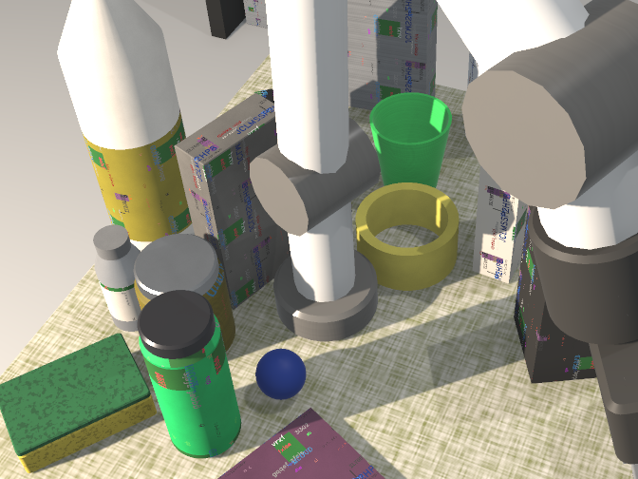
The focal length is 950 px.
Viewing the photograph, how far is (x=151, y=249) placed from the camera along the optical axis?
0.80m

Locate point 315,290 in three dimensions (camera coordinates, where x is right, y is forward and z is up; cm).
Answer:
(-0.3, 82.3, -4.4)

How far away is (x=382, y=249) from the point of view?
0.85 meters

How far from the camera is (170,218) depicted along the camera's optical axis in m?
0.88

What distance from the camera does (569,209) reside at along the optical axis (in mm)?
459

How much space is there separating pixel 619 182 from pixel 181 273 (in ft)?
1.38

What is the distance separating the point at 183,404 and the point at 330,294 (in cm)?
17.8

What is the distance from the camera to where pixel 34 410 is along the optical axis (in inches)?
30.56

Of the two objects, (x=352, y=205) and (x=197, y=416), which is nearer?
(x=197, y=416)

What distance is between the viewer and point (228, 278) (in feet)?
2.78

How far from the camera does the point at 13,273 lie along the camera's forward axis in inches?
73.33

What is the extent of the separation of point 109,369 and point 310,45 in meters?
0.34

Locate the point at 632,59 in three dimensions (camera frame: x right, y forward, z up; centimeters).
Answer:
(13.8, 41.8, 7.9)

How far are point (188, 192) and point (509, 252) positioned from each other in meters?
0.29

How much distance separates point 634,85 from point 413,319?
465 mm

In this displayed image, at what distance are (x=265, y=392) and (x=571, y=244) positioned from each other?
37.8cm

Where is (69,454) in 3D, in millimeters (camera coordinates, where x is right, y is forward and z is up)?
(-206, 781, -178)

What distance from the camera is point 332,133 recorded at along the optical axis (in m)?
0.70

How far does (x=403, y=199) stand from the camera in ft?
3.00
